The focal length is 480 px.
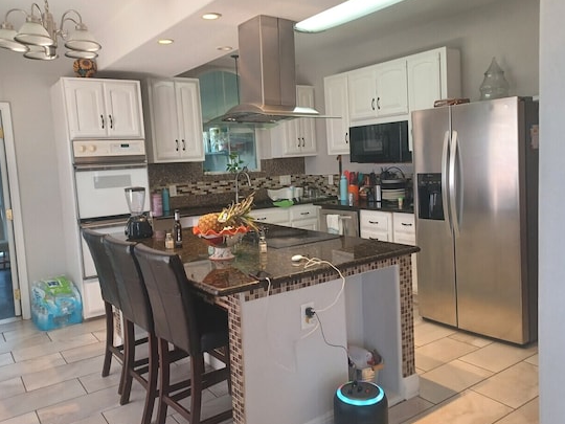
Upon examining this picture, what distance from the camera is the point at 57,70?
4832mm

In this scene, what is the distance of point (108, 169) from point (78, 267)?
954 mm

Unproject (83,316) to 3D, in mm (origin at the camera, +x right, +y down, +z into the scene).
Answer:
(-1867, 981, 4595)

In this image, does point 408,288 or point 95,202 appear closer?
point 408,288

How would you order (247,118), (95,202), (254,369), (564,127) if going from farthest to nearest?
(95,202) > (247,118) > (254,369) > (564,127)

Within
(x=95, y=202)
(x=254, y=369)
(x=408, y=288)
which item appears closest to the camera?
(x=254, y=369)

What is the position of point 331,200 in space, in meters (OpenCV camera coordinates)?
(0.59, -0.14, 5.83)

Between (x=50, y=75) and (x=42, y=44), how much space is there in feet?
8.58

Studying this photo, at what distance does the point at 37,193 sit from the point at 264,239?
2.95 metres

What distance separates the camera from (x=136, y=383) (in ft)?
10.7

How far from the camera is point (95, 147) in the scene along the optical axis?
446cm

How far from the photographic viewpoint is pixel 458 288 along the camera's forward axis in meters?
3.70

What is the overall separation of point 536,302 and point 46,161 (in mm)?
4542

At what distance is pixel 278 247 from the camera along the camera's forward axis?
2.91 meters

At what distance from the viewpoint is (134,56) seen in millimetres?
4130

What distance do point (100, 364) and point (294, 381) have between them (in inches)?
74.0

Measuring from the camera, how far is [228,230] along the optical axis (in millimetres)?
2615

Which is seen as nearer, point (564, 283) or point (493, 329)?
point (564, 283)

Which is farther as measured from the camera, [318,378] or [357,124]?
[357,124]

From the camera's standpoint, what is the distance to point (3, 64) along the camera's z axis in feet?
15.1

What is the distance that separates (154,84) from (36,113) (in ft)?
3.81

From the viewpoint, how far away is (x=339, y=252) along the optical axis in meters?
2.61

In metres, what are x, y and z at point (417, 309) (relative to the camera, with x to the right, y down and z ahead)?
(1.23, 0.88, 4.33)
